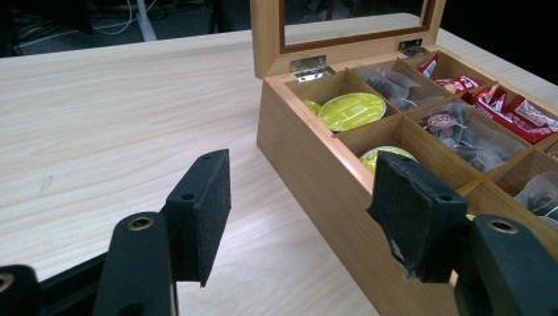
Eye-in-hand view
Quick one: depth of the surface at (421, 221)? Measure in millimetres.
Depth: 74 mm.
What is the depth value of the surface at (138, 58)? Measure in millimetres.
I'd say 363 mm.
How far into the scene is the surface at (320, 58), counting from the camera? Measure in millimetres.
Its depth is about 252 mm.
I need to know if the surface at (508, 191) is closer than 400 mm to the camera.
yes
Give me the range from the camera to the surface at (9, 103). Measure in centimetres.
28 cm, roughly.
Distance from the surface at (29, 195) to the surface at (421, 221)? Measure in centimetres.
27 cm or so.
